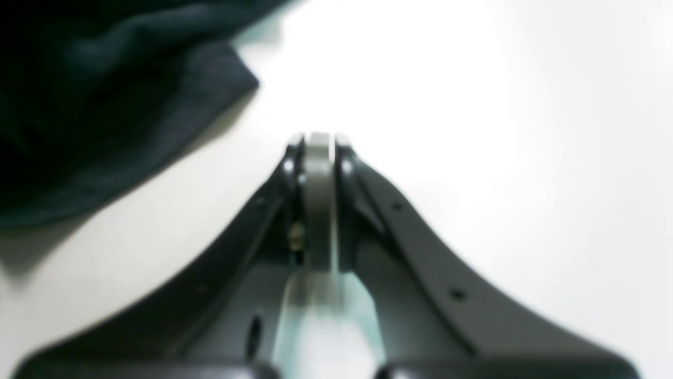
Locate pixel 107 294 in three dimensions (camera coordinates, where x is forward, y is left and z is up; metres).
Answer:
(0.124, 0.088, -0.040)

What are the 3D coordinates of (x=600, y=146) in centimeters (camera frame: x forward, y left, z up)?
(13.0, -10.4, 1.7)

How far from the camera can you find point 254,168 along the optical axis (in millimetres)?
130

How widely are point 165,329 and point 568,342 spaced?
0.196ft

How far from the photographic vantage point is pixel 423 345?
0.201 feet

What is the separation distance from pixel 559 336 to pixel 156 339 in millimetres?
59

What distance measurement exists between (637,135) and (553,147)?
3.4 centimetres

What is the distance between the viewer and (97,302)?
0.123 metres

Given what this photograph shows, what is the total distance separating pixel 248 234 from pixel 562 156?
0.124 metres

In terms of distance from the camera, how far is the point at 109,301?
0.405ft

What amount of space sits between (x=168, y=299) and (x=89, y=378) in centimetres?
1.8

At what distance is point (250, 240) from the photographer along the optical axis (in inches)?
2.84

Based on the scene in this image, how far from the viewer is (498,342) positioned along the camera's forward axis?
4.8cm

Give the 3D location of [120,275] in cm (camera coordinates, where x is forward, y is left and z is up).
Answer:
(12.5, 8.3, -3.3)

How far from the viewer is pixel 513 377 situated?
38 mm

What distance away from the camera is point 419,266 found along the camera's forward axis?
0.064 m

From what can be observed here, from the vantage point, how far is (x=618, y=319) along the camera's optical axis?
0.403ft
